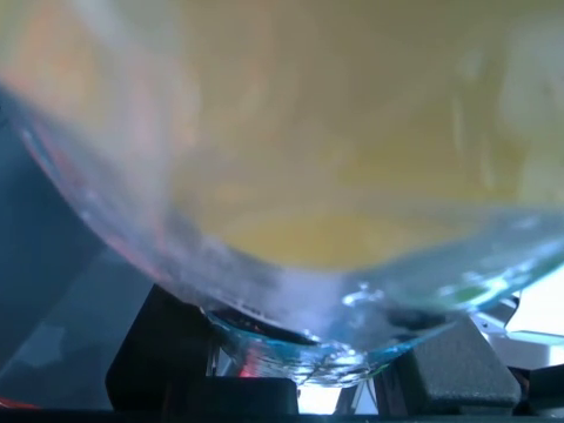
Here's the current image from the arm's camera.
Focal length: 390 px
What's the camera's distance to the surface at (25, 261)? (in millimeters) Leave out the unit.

271

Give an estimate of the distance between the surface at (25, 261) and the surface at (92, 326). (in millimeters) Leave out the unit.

70

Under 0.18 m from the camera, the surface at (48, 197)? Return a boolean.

False

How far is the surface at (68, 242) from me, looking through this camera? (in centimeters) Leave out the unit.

28.8

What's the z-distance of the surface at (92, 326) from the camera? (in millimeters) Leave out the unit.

263

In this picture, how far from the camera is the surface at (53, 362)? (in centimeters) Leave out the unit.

24.4

